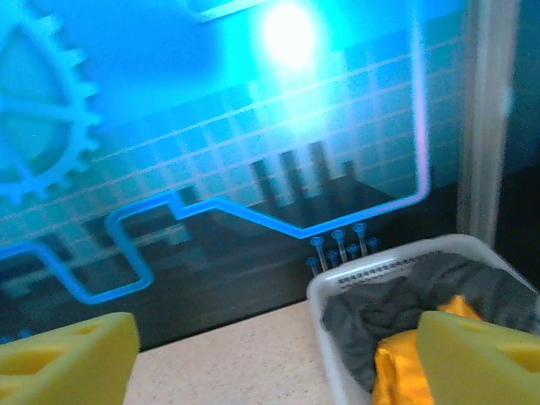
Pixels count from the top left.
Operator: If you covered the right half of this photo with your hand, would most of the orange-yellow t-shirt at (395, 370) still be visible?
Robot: no
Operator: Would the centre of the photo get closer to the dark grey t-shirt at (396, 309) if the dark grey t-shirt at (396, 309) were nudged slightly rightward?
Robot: no
